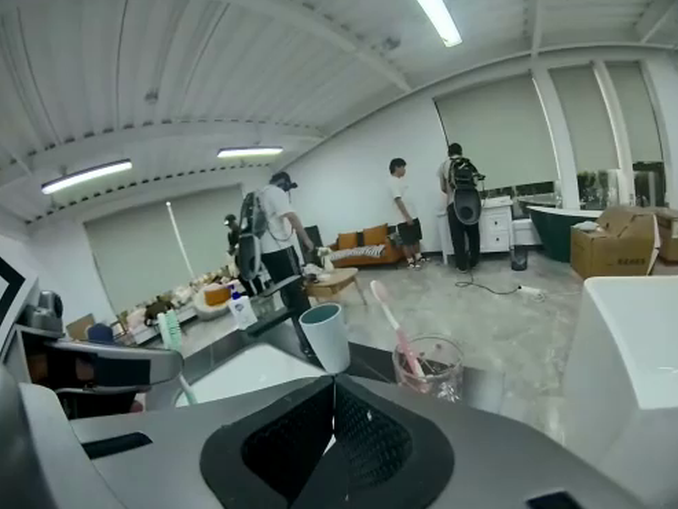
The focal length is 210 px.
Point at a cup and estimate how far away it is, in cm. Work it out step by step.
Position in the image: (329, 352)
Endpoints: (309, 342), (347, 334)
Size in pixels = sqrt((347 - 309)**2 + (342 - 334)**2) = 39 px
True size ~ 6.9 cm
Depth = focal length * true size / size in pixels = 210 * 6.9 / 39 = 37.2 cm
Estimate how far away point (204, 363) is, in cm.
54.7
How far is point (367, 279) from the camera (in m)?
3.18
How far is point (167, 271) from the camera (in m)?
3.55
